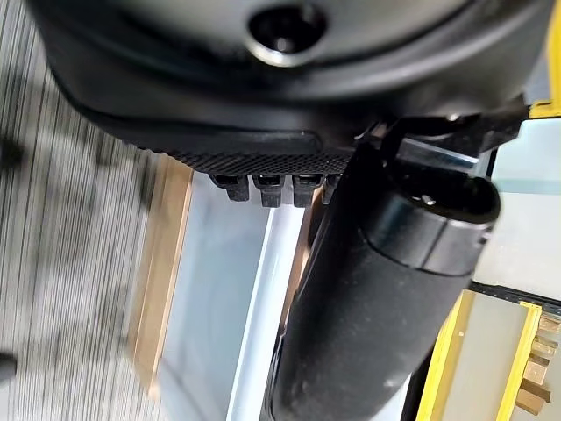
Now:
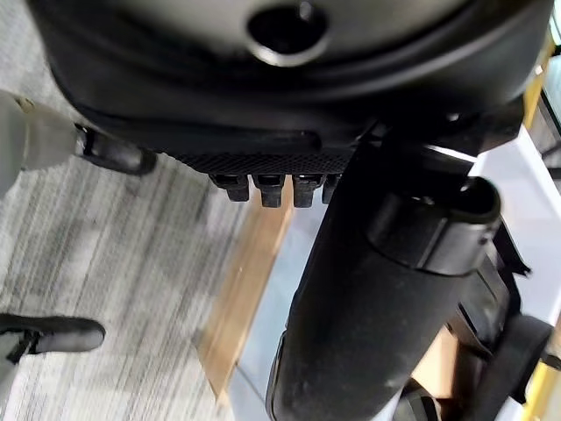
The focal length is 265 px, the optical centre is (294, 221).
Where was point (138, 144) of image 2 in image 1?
on the gripper
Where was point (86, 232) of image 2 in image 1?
out of view
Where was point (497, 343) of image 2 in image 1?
hidden
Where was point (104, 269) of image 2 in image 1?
out of view
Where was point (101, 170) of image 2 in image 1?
out of view
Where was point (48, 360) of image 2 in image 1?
out of view
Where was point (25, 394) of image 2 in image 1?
out of view
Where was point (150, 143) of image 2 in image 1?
on the gripper
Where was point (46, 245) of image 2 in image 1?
out of view
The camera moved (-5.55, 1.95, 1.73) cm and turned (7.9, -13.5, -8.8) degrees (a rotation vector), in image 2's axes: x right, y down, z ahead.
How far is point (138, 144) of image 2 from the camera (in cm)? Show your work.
In image 1: it moves with the camera, so can't triangulate
Estimated depth ≈ 6.5 cm
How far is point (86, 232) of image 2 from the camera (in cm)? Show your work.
In image 1: out of view, so can't triangulate
Estimated depth ≈ 51.6 cm
